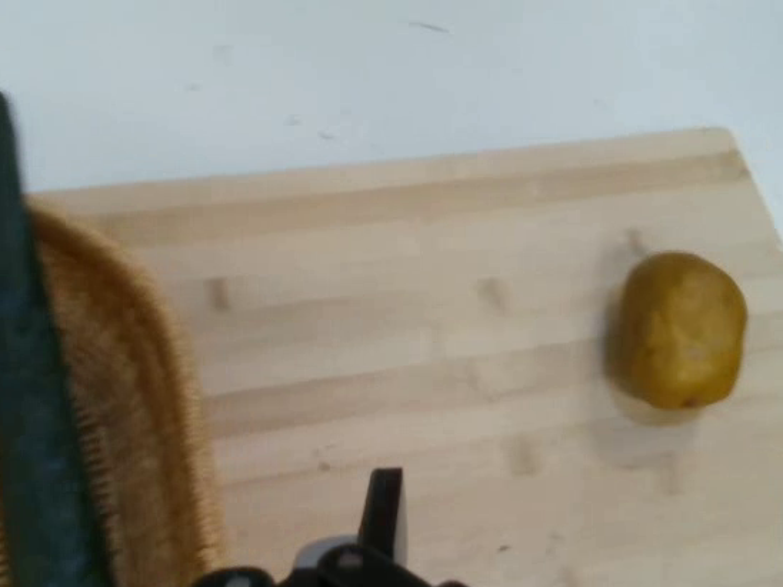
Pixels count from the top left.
Query: How wide is the potato, so I know how far to open the claw, in inches?
Result: Approximately 3.1 inches.
Query: What's the depth to the potato, in inches?
Result: Approximately 17.3 inches.
Query: distance the potato at (677, 329) and the wicker basket at (133, 430)
Answer in inches.
Result: Approximately 10.7 inches.
Query: which of the wooden board and the wicker basket does the camera see from farther away
Result: The wooden board.
